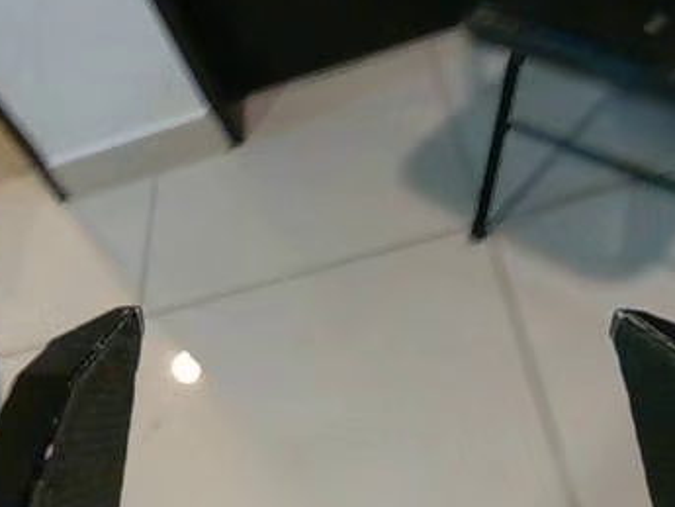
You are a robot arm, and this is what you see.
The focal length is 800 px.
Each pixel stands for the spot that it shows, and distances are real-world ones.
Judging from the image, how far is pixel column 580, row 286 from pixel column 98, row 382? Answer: ~100.7 cm
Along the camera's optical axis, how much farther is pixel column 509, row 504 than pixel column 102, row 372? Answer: ~78.7 cm
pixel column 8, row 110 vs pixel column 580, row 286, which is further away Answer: pixel column 8, row 110
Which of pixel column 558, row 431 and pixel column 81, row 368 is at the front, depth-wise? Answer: pixel column 81, row 368
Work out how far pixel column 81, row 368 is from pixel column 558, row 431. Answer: ~89.4 cm
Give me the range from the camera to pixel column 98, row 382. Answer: ~9.1 cm
